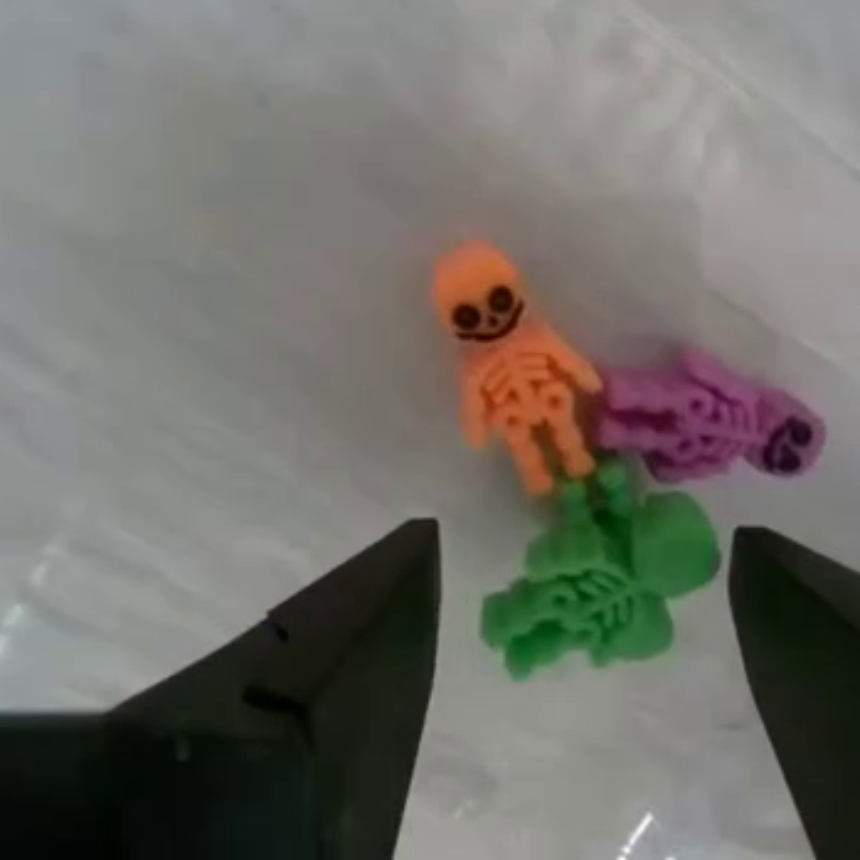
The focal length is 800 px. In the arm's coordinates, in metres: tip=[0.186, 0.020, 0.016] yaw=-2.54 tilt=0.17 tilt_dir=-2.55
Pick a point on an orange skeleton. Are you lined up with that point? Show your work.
Orange skeleton: pixel (513, 361)
Going straight down, the gripper lands at: (586, 555)
Error right in the image ≈ -0.009 m
Error up in the image ≈ 0.027 m
Image right, in the arm's axes = (cos(yaw), sin(yaw)) = (cos(-2.54), sin(-2.54)) = (-0.824, -0.566)
Image up, in the arm's axes = (-sin(yaw), cos(yaw)) = (0.566, -0.824)
Move = error right · image right + error up · image up = -0.009 · (-0.824, -0.566) + 0.027 · (0.566, -0.824) = (0.023, -0.017) m
Target = tip + move = (0.186, 0.020) + (0.023, -0.017) = (0.209, 0.003) m
Distance to move = √(0.023² + (-0.017)²) = 0.029 m
Lined up (within 0.02 m)? 0.029 ≥ 0.02, so no
